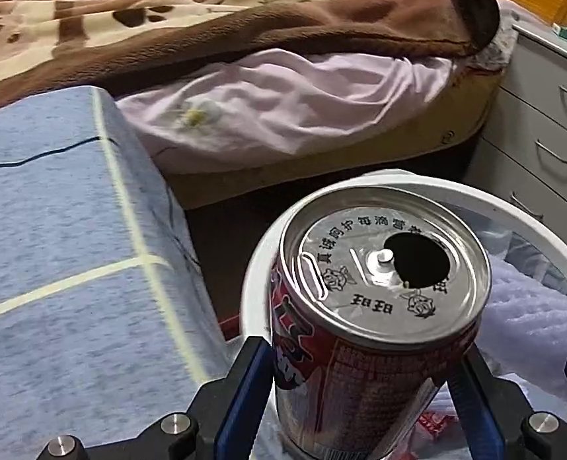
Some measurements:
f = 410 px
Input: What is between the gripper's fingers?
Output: An opened metal drink can, mostly red, is between the fingers.
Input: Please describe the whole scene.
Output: A gripper has an opened drink can above a white-rimmed bin that has some rubbish in it. To the left is a surface covered in blue cloth with pale yellow lines. Behind are what looks like a bed with a brown patterned blanket and pink bedding, and a light-coloured drawer unit.
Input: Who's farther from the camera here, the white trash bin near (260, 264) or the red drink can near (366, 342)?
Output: the white trash bin
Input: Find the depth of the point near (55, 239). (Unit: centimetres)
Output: 23.9 cm
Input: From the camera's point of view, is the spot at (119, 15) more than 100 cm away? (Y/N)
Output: N
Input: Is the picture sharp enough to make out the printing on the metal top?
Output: Yes, the characters printed on the metal top are clear enough to make out.
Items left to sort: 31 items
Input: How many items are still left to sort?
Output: 31 items
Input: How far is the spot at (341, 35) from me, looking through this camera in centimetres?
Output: 66.1 cm
